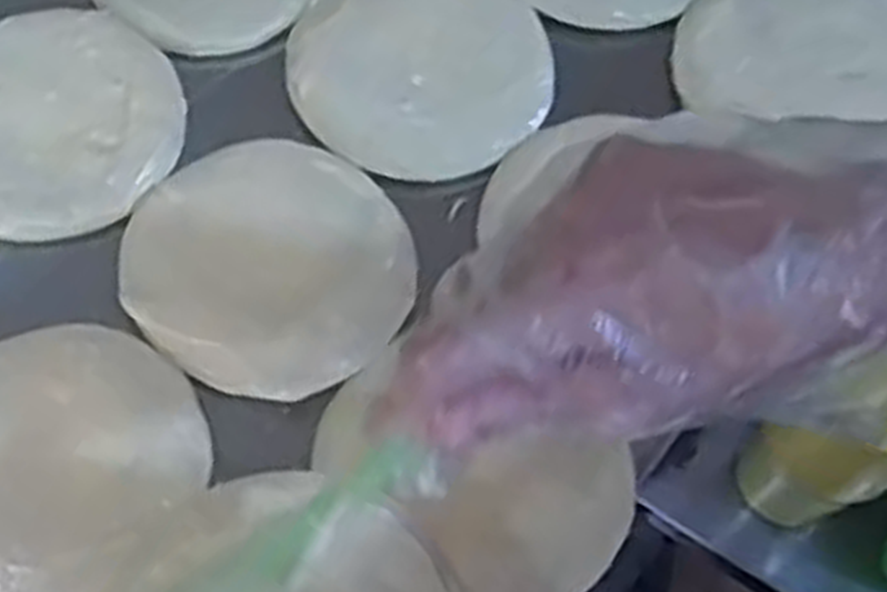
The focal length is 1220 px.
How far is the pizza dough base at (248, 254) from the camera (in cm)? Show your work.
Edge pixels: (117, 269), (417, 269)
Actual size ≈ 15.6 cm
Size in pixels = 417 − 117 = 300 px
Depth = focal length × actual size ÷ size in pixels = 1220 × 15.6 ÷ 300 = 63.4 cm
